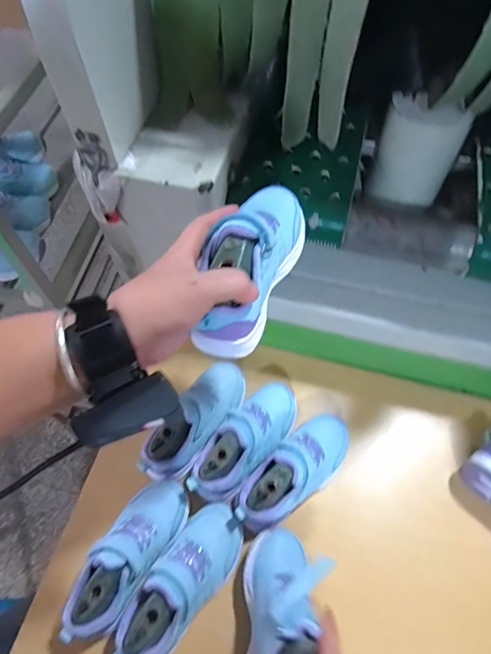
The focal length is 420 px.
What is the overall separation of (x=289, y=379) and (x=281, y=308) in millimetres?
128

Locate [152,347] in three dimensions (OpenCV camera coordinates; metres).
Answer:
(-0.066, 0.015, 0.301)

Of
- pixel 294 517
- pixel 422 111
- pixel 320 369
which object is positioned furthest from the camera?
pixel 320 369

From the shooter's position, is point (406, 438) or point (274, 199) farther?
point (406, 438)

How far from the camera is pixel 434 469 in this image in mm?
581

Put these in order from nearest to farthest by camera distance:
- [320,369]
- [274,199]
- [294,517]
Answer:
[274,199] → [294,517] → [320,369]

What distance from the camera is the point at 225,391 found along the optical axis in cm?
59.1

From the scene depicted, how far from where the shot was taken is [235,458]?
0.516m

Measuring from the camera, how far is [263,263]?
34.9 cm

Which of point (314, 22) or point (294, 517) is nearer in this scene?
point (314, 22)

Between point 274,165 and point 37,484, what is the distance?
121.7cm

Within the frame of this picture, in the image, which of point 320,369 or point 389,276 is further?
point 320,369

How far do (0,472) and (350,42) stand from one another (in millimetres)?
1442

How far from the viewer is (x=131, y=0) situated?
0.393 metres

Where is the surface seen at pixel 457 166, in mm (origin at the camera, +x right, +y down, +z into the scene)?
(279, -211, 556)

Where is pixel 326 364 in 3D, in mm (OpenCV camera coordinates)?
(123, 56, 638)

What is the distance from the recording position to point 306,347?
0.635 meters

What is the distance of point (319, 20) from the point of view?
0.409 meters

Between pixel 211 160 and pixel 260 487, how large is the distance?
36.6 cm

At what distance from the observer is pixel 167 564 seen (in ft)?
1.499

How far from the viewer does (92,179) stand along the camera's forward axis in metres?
0.442

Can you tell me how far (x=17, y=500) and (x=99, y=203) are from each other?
3.795ft

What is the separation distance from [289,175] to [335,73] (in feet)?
0.386
